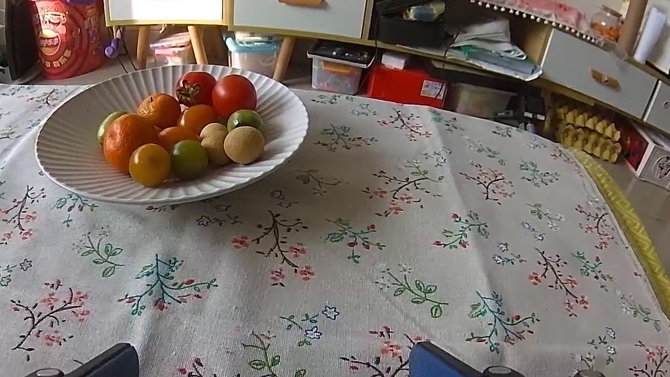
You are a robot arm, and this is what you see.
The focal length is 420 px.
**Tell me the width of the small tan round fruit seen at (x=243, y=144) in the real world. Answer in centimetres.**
Approx. 2.6 cm.

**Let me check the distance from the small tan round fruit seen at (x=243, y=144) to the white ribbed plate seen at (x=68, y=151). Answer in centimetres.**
Approx. 13.2 cm.

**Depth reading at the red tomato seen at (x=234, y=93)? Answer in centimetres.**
Approx. 30.7 cm.

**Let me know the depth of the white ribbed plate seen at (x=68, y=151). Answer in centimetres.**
Approx. 27.8 cm.

